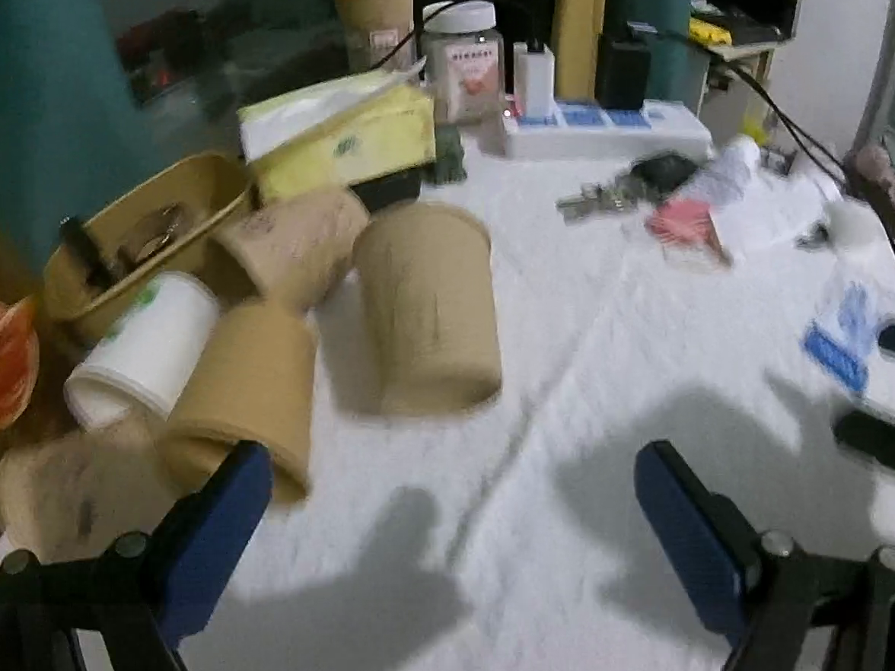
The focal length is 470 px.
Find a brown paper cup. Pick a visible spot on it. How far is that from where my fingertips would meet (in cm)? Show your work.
Where the fingertips would meet: at (450, 435), depth ≈ 13.1 cm
Brown paper cup: at (425, 256), depth ≈ 21.5 cm
Ahead = object depth - fingertip depth = 21.5 - 13.1 = 8.4 cm
Right of the fingertips ≈ -1.2 cm
Down from the fingertips ≈ -6.1 cm
Total distance = √(ahead² + right² + down²) = √(8.4² + (-1.2)² + (-6.1)²) = 10.5 cm
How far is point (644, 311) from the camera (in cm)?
26.6
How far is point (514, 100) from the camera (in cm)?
39.2
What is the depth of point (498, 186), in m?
0.36
